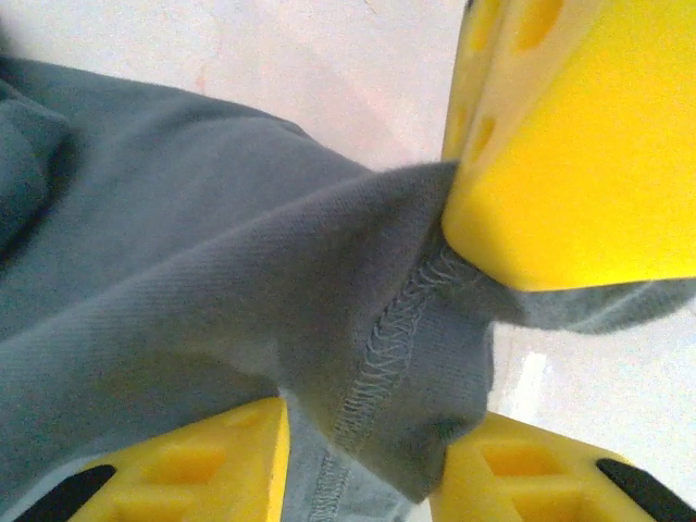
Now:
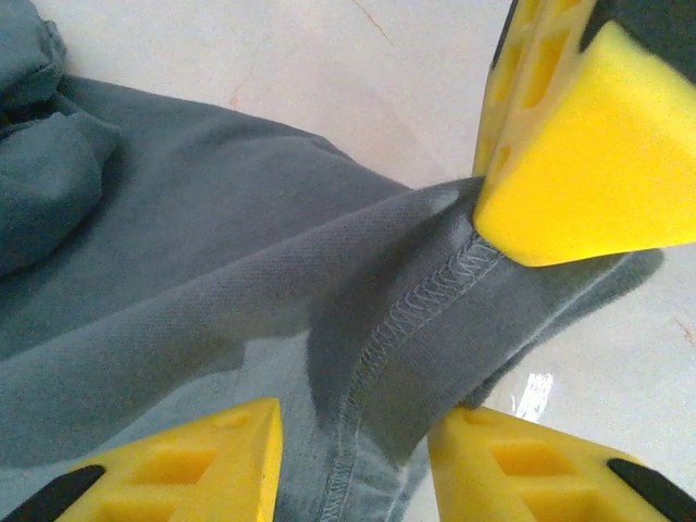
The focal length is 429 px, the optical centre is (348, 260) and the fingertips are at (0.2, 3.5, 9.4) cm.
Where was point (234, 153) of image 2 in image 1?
[192, 139]
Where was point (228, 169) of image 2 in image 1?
[186, 155]
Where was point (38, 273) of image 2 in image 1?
out of view
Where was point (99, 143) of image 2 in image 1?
[41, 134]
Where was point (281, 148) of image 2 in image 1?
[244, 134]
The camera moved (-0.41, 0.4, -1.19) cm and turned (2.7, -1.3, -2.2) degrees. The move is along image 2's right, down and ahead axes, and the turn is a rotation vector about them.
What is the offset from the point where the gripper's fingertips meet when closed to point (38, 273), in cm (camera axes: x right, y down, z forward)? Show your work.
Match in image 1: out of view, so can't triangulate
Depth by eye ~ 16.1 cm
Right of the camera ~ -11.8 cm
Down from the camera ~ 0.5 cm
Offset = (right, down, depth) - fingertips = (-11.8, 0.5, 16.1) - (0.2, 3.5, 9.4) = (-12.0, -3.0, 6.7) cm
Would closing now pinch that exact spot? no
